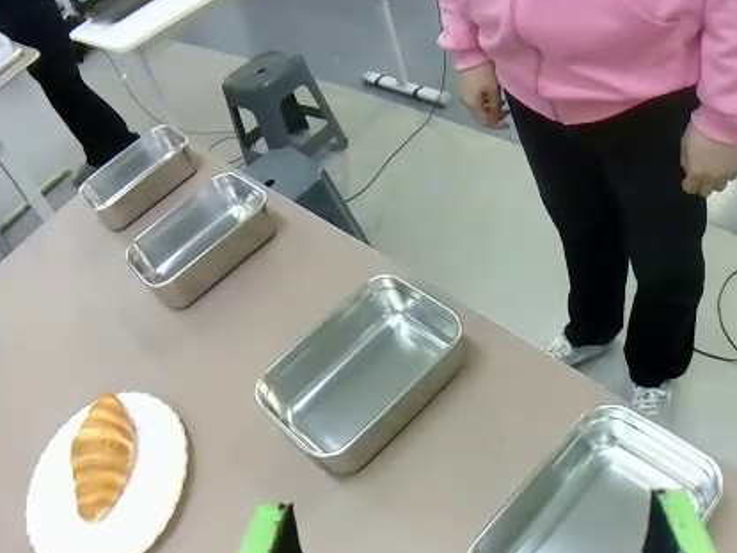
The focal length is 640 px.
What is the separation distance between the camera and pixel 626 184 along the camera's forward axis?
3.118ft

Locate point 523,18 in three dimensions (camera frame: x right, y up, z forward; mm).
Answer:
(184, 325, 737)

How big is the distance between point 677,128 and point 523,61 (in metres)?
0.240

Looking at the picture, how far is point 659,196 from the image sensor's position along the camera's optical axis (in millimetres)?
941

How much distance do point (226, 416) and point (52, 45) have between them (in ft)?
6.679

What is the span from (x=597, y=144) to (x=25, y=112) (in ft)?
14.742

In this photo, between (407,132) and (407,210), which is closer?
(407,210)

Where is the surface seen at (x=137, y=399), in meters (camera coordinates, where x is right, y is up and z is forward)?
(-0.265, -0.134, 0.686)

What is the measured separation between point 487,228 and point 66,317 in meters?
1.464

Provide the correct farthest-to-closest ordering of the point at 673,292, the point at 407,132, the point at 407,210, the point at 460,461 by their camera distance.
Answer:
the point at 407,132 > the point at 407,210 > the point at 673,292 > the point at 460,461

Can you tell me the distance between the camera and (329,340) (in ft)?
2.067

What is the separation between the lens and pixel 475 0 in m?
0.804

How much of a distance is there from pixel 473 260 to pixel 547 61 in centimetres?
121.6

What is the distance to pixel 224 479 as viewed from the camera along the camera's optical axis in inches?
23.43

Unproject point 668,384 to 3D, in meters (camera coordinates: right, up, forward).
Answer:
(0.715, -0.252, 1.390)

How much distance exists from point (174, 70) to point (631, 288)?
324.8cm

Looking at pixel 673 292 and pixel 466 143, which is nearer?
pixel 673 292

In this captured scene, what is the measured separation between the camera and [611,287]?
1.388 m

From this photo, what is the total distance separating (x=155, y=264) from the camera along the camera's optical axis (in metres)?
0.835

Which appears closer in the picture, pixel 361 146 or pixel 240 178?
pixel 240 178

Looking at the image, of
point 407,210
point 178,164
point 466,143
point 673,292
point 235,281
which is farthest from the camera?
point 466,143

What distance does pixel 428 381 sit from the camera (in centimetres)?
55.6

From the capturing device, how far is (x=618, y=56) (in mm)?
708
